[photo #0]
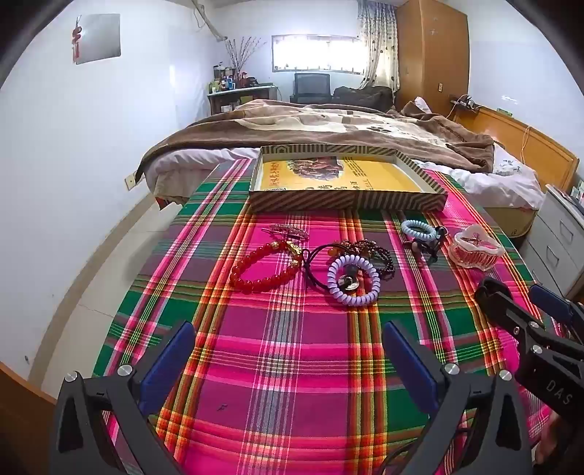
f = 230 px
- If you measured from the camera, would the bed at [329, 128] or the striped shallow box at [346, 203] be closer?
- the striped shallow box
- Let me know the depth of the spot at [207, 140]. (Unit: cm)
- 69.0 cm
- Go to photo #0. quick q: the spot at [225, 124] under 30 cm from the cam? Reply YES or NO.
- NO
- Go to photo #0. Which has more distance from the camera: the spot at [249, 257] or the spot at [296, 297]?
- the spot at [249, 257]
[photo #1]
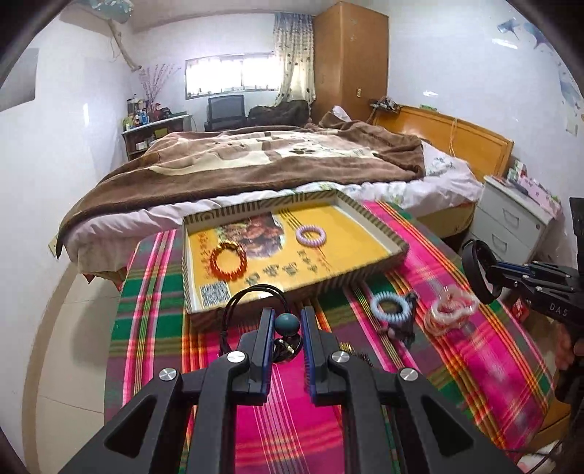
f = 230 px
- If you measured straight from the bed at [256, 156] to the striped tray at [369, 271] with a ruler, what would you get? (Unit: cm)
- 84.6 cm
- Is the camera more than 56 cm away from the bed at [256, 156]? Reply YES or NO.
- YES
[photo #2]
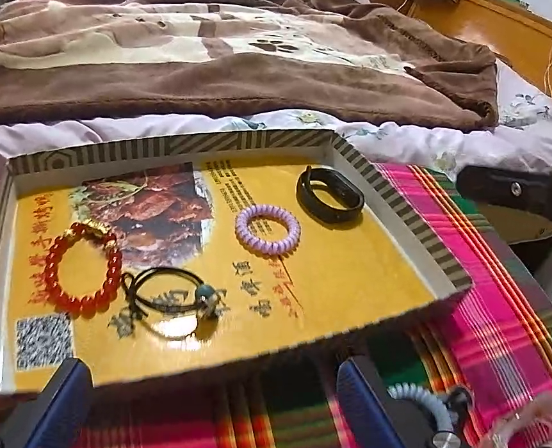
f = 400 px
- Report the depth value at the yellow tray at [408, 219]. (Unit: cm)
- 32.9 cm
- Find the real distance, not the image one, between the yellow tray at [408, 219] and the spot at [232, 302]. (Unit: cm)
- 17.2 cm
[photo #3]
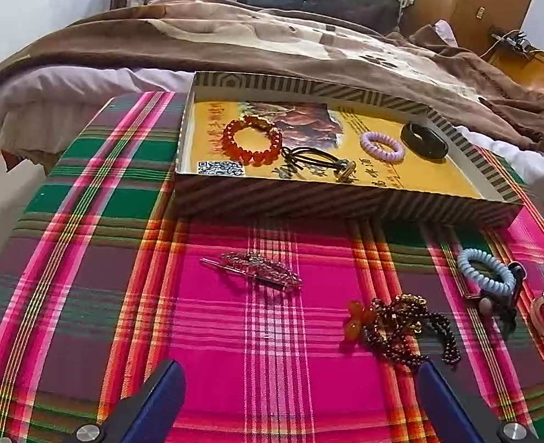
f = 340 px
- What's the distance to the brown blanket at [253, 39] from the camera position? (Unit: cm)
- 88.5 cm
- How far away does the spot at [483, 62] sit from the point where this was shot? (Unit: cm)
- 139.1 cm
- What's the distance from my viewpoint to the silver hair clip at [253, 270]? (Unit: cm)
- 20.0 cm
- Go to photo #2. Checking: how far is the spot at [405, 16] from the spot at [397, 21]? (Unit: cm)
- 9.7 cm
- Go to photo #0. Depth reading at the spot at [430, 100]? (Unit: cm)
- 141.6 cm
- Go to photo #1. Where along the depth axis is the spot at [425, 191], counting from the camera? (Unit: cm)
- 76.0 cm
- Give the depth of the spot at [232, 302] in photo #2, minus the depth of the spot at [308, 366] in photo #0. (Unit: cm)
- 9.2 cm
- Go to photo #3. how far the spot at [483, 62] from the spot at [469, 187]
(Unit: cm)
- 159.8 cm
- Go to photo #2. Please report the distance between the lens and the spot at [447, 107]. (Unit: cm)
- 91.3 cm
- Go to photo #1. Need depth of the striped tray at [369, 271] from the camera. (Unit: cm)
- 29.5 cm
